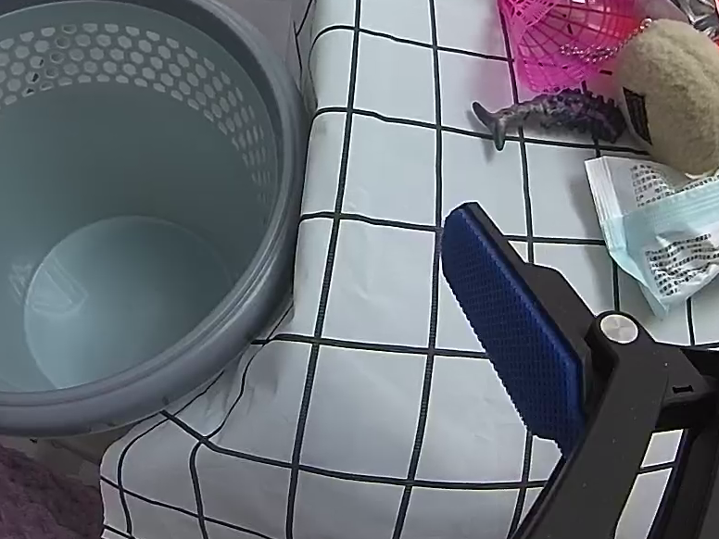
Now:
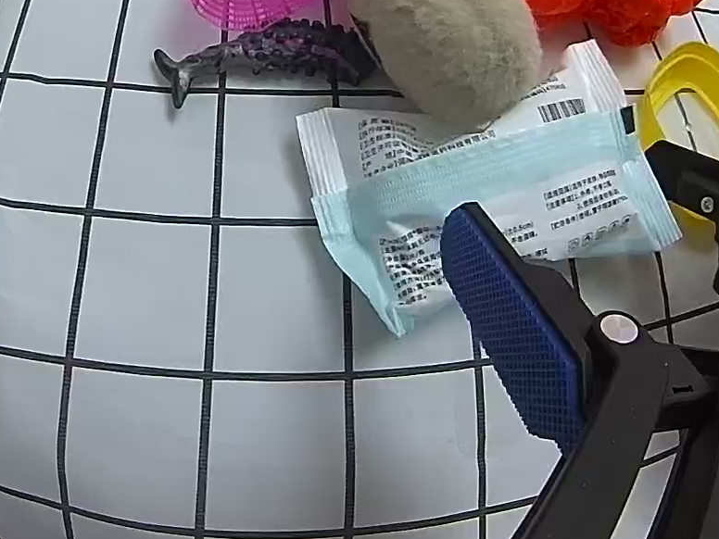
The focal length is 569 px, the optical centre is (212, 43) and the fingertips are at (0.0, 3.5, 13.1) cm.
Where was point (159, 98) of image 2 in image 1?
[479, 142]
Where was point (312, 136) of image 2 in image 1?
[597, 176]
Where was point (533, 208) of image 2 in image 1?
out of view
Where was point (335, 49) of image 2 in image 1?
[603, 113]
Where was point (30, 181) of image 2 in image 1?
[384, 202]
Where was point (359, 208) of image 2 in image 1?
[635, 228]
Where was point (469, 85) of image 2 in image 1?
[713, 141]
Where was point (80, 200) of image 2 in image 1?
[430, 220]
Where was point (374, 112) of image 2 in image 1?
[638, 160]
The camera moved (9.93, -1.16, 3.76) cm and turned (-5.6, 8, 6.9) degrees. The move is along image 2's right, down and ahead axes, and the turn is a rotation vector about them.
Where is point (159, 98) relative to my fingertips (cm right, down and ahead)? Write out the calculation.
Same point in image 1: (479, 142)
Lens distortion: too large to triangulate
Estimated depth: about 19.3 cm
Right of the camera = (x - centre x) * depth / focal length = (159 - 212) * 19.3 / 569 = -1.8 cm
Down from the camera = (y - centre y) * depth / focal length = (98 - 43) * 19.3 / 569 = 1.9 cm
From the fingertips = (right, down, depth) - fingertips = (-1.8, 1.9, 19.3) - (0.0, 3.5, 13.1) = (-1.8, -1.6, 6.2) cm
Between the fingers? no
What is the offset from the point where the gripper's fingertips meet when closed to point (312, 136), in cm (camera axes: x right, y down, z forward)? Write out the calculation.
Same point in image 1: (597, 176)
Lens distortion: too large to triangulate
Estimated depth: about 17.1 cm
Right of the camera = (x - centre x) * depth / focal length = (312 - 212) * 17.1 / 569 = 3.0 cm
Down from the camera = (y - centre y) * depth / focal length = (136 - 43) * 17.1 / 569 = 2.8 cm
From the fingertips = (right, down, depth) - fingertips = (3.0, 2.8, 17.1) - (0.0, 3.5, 13.1) = (3.0, -0.7, 4.0) cm
Between the fingers? no
